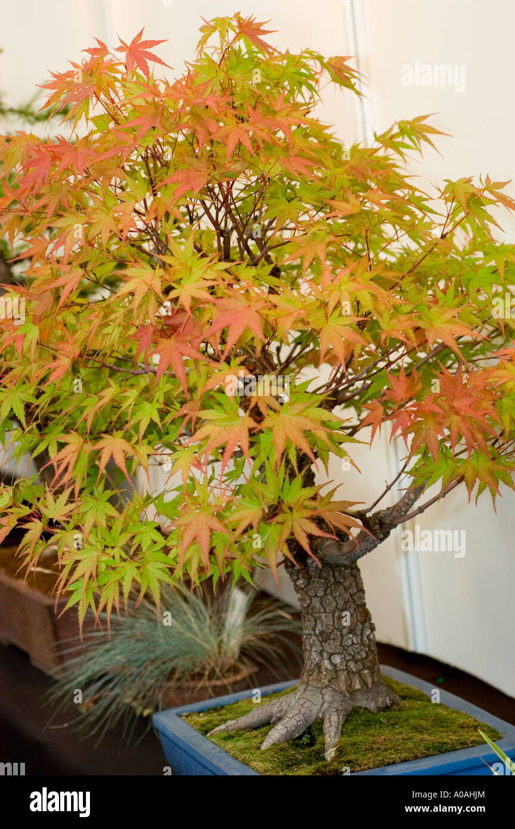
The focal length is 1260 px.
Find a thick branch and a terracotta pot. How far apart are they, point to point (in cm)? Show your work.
Thick branch: at (374, 527), depth ≈ 115.2 cm
Terracotta pot: at (207, 688), depth ≈ 158.7 cm
Gap in the image plane ≈ 29.5 cm
Depth gap = 158.7 - 115.2 = 43.5 cm
Total distance = √(gap in the image plane² + depth gap²) = √(29.5² + 43.5²) = 52.6 cm
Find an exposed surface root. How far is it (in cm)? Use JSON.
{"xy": [310, 710], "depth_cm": 122.5}
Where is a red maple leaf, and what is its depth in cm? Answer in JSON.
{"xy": [140, 54], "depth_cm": 102.7}
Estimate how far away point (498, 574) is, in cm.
145.7
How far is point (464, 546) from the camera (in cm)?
151.7
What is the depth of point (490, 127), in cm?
134.9
